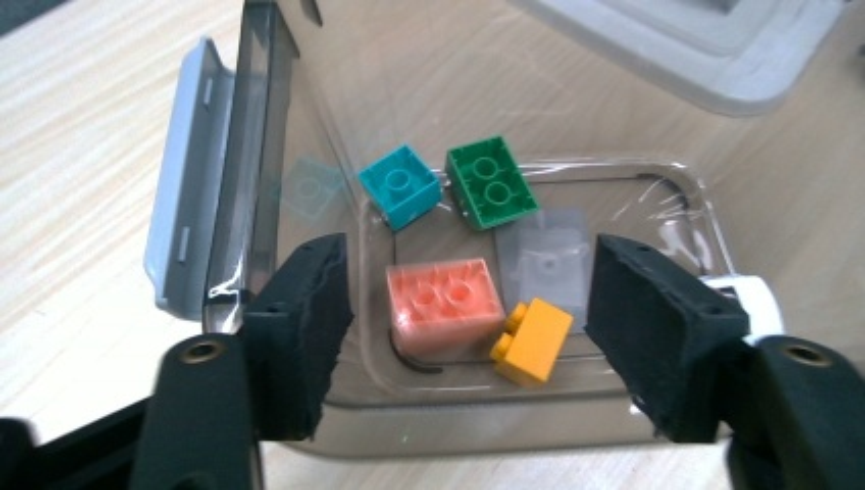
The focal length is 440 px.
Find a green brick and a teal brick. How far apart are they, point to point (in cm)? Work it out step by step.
Green brick: at (490, 182), depth ~ 23.1 cm
Teal brick: at (402, 184), depth ~ 23.6 cm
Difference across the image ~ 4.6 cm
Depth difference = 23.6 - 23.1 = 0.5 cm
Distance = sqrt(difference across the image**2 + depth difference**2) = sqrt(4.6**2 + 0.5**2) = 4.6 cm
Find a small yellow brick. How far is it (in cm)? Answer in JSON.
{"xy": [531, 339], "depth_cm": 18.9}
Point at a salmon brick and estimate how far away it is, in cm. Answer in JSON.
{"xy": [445, 301], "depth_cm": 19.5}
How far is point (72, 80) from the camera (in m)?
0.291
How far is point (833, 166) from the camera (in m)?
0.266
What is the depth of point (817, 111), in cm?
28.2
